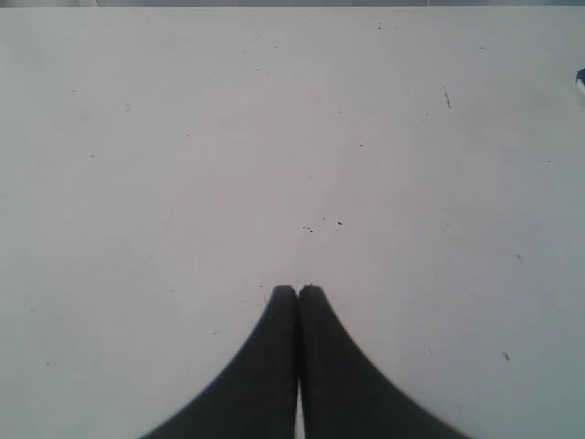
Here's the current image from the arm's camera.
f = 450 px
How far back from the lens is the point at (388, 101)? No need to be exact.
The depth is 463 millimetres.
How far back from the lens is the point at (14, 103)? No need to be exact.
The depth is 487 millimetres.
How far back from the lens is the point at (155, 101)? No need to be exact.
The depth is 483 millimetres.
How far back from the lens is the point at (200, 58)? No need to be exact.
The depth is 556 millimetres.
